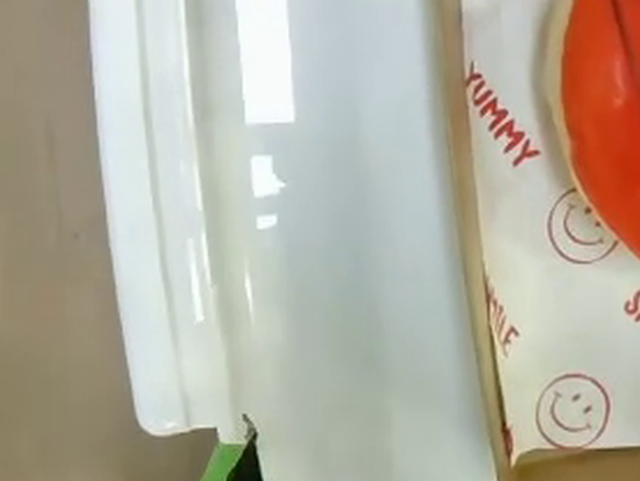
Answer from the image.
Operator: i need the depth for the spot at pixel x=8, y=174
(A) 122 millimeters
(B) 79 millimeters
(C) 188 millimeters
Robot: C
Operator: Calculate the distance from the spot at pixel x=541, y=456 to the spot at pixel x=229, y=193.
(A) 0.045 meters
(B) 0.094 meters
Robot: B
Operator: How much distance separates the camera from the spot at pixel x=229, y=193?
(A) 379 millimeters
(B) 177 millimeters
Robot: B
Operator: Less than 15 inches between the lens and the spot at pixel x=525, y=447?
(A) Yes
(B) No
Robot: A
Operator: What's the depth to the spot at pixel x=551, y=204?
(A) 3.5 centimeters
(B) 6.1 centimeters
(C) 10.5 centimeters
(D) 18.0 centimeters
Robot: D
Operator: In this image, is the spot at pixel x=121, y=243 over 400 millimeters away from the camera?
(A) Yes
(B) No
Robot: B
